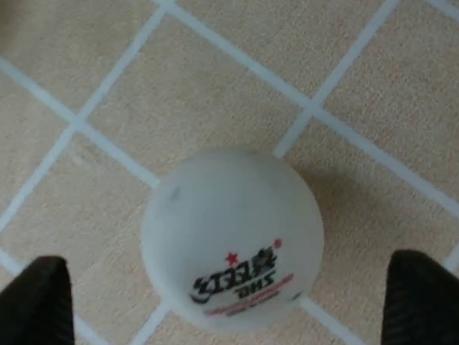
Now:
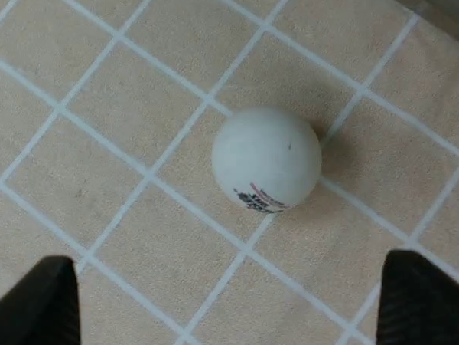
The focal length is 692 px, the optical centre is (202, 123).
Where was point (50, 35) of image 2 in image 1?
out of view
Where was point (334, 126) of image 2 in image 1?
out of view
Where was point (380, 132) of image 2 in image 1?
out of view
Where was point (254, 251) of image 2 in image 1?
out of view
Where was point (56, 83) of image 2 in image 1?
out of view
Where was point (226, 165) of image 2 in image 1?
out of view
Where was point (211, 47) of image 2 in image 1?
out of view
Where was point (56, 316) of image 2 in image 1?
on the gripper
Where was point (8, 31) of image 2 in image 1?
out of view
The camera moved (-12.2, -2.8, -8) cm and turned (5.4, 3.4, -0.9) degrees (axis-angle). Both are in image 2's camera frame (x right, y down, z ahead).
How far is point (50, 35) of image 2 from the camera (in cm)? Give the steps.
Match in image 1: out of view, so can't triangulate
Depth by eye ~ 29.5 cm
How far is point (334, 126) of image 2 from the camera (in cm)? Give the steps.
Match in image 1: out of view, so can't triangulate
Depth by eye ~ 27.3 cm
